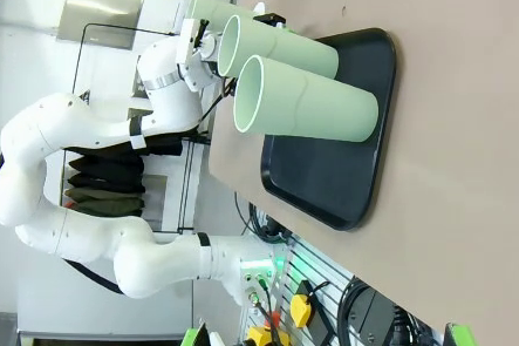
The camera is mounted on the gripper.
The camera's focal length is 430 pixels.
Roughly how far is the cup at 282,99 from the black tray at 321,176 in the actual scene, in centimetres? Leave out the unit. 20.3
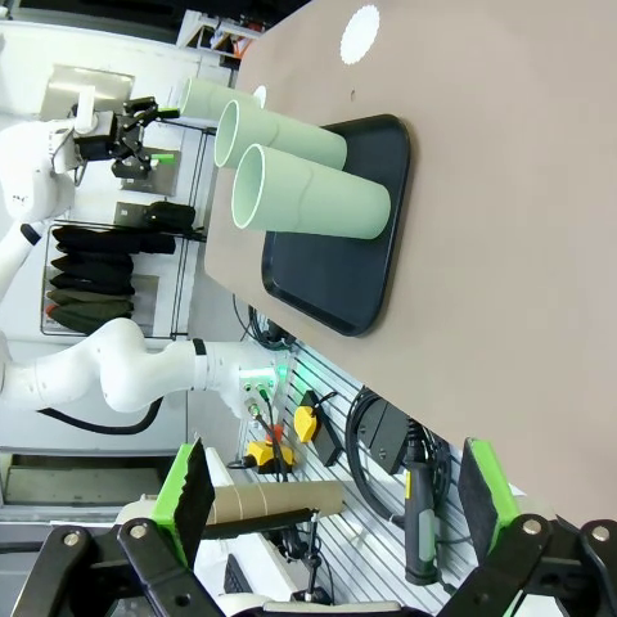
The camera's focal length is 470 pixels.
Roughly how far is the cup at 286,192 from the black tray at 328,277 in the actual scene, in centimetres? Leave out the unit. 20.3
